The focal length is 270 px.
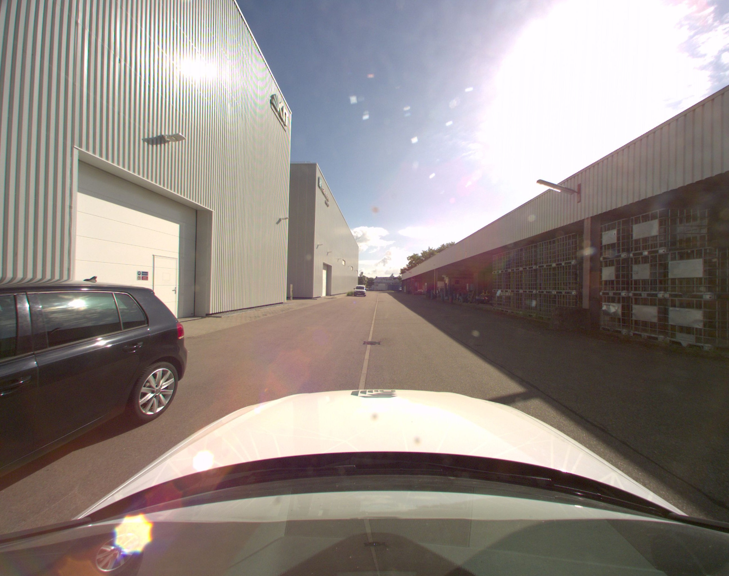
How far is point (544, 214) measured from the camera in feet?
39.8

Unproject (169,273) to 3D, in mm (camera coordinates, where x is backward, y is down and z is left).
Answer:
(-9944, -449, 7302)

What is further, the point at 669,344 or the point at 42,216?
the point at 669,344

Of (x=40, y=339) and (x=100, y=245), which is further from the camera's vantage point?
(x=100, y=245)

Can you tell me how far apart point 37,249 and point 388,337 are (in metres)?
8.20

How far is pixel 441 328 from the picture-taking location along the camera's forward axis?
9.70m

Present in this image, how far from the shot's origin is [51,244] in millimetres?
5806

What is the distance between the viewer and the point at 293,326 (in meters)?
9.60

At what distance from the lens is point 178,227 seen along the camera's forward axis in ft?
33.9

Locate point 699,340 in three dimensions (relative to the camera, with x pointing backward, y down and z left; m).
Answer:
(-6.57, 1.28, -7.96)

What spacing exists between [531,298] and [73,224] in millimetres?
17000

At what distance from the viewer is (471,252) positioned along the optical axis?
21444 millimetres

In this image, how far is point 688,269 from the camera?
6393 millimetres

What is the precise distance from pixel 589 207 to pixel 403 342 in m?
8.21

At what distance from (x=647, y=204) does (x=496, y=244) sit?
22.0 ft

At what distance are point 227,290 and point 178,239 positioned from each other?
3.05 meters

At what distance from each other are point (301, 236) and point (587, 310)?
25586mm

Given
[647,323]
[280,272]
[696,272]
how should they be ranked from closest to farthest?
[696,272]
[647,323]
[280,272]

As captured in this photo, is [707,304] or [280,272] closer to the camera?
[707,304]

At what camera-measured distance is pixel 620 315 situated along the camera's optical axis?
26.8 ft

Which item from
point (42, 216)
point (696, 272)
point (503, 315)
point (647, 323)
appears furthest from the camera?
point (503, 315)

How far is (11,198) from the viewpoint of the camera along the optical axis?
5.17 m

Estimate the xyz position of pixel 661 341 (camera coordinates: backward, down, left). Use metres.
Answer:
(-6.89, 1.37, -7.37)
